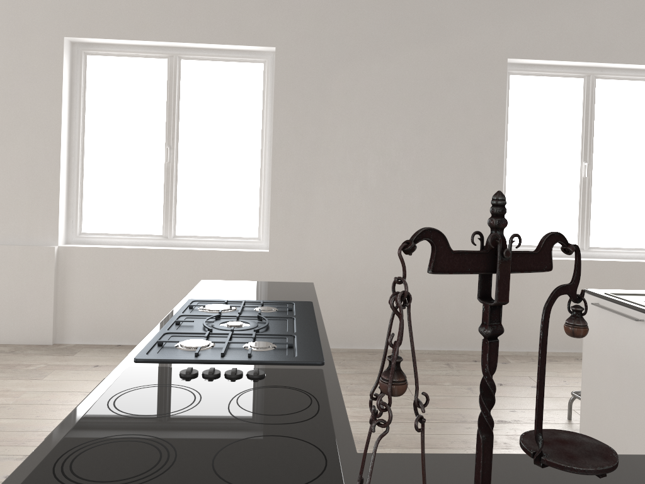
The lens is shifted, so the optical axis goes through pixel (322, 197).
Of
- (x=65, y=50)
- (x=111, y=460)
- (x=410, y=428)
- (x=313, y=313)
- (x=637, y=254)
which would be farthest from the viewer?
(x=637, y=254)

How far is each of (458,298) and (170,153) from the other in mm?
2860

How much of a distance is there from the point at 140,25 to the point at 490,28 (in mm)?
3036

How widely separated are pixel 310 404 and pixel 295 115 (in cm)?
380

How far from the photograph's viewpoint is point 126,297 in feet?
15.6

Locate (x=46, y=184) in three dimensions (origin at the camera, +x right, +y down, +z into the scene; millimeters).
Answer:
(-2338, -111, 4713)

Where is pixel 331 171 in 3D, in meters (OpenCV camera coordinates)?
(0.08, -0.23, 4.85)

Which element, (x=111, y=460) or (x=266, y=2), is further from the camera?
(x=266, y=2)

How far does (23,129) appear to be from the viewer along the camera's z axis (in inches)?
185

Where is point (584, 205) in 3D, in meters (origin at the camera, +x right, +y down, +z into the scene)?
(2.43, 0.07, 5.17)

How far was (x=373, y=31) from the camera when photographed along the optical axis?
486 cm

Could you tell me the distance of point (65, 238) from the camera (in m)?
4.86

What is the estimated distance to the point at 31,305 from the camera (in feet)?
15.3

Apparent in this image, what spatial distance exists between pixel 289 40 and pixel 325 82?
47cm

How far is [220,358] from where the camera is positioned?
1.53 meters

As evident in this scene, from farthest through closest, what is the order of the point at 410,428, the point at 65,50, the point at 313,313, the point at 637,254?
the point at 637,254 > the point at 65,50 > the point at 410,428 > the point at 313,313

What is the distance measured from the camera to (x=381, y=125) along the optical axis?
16.0ft

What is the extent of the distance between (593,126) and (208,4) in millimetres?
3660

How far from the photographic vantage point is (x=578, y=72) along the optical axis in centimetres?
513

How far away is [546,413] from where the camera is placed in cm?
354

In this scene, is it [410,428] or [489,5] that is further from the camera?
[489,5]

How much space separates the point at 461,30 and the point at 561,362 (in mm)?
2961

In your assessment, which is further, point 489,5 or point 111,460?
point 489,5
